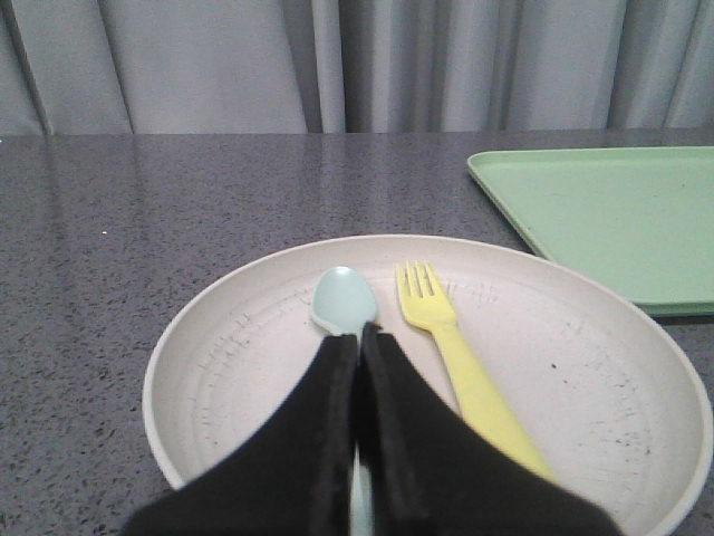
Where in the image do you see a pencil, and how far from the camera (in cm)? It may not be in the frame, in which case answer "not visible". not visible
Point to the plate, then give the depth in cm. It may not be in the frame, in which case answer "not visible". (223,335), 25 cm
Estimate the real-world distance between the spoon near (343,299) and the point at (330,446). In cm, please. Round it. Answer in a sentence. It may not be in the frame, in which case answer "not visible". I get 20 cm.
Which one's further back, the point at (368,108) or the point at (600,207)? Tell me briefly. The point at (368,108), I'd say.
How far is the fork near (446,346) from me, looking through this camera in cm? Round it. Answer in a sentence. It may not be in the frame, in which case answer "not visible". That's 24 cm.
